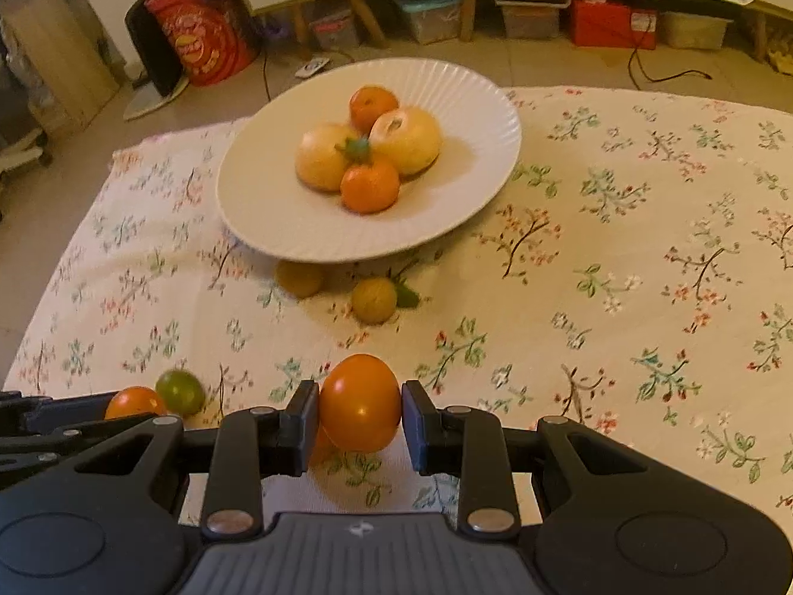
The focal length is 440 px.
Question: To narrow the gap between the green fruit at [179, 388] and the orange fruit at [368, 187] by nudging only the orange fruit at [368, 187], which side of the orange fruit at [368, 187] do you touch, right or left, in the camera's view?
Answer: right

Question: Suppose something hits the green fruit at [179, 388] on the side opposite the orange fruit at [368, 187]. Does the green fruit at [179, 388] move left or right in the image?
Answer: right

